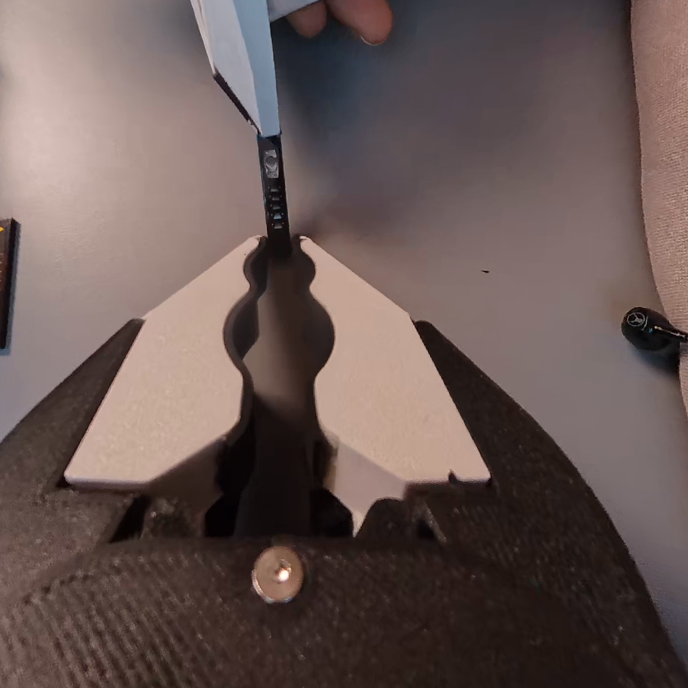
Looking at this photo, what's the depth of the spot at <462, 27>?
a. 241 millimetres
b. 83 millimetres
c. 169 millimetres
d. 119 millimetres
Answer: c. 169 millimetres
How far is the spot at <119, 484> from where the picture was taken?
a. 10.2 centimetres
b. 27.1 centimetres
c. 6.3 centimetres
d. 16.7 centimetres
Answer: c. 6.3 centimetres
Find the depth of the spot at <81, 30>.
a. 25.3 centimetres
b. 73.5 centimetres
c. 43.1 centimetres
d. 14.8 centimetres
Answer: d. 14.8 centimetres
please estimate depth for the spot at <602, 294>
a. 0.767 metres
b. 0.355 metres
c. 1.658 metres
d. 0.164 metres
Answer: d. 0.164 metres
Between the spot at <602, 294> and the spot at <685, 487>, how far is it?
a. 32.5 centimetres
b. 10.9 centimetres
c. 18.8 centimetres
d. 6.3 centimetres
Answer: d. 6.3 centimetres
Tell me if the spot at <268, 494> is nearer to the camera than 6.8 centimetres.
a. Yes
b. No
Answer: b. No
